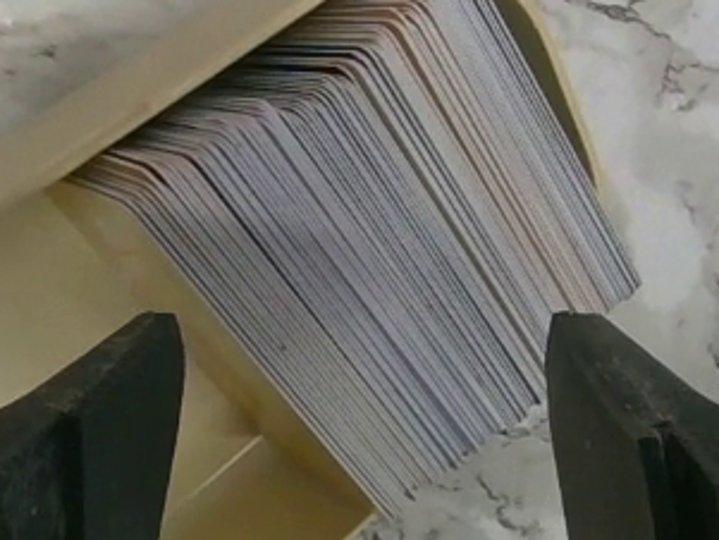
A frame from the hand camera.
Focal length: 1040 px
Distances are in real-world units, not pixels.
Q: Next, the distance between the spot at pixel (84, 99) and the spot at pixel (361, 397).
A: ~7.6cm
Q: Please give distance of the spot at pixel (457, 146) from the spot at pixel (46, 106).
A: ~8.3cm
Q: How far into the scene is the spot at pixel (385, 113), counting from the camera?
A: ~17.9cm
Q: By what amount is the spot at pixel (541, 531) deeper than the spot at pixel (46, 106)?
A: ~10.6cm
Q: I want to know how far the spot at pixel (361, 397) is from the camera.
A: ~19.0cm
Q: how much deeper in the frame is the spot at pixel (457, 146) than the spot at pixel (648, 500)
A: ~9.3cm
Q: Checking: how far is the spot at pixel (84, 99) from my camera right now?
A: ~19.5cm
